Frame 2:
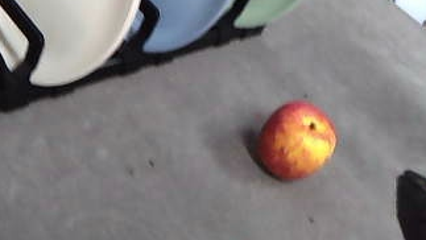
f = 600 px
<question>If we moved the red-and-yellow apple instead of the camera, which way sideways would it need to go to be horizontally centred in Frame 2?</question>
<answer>left</answer>
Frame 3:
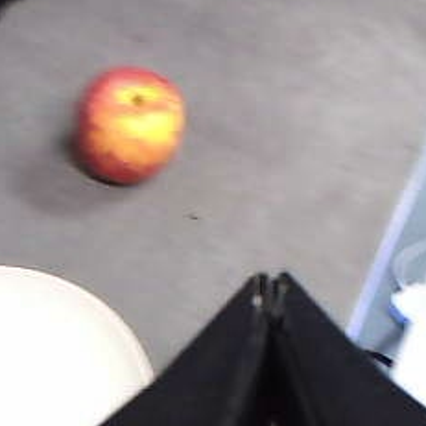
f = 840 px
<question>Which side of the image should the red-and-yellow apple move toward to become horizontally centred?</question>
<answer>right</answer>
